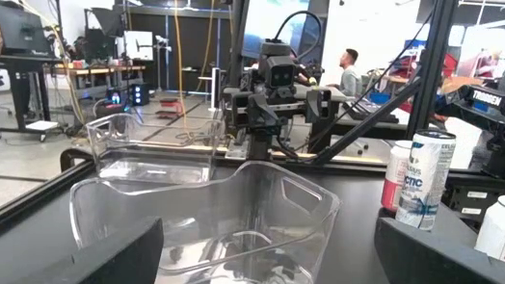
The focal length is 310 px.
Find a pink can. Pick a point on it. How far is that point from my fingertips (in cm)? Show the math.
Where the fingertips would meet: at (275, 231), depth ≈ 11.0 cm
Pink can: at (401, 150), depth ≈ 52.5 cm
Ahead = object depth − fingertip depth = 52.5 − 11.0 = 41.5 cm
Right of the fingertips ≈ 25.1 cm
Down from the fingertips ≈ -6.3 cm
Straight-line distance = √(ahead² + right² + down²) = √(41.5² + 25.1² + (-6.3)²) = 48.9 cm
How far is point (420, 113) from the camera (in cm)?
72.7
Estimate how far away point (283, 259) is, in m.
0.375
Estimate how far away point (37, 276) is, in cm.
6.3
